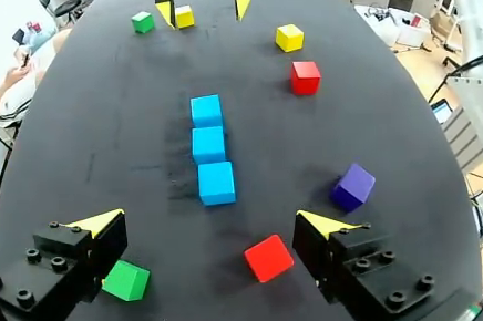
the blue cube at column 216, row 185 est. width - 3.0 centimeters
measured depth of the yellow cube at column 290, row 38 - 30.7 centimeters
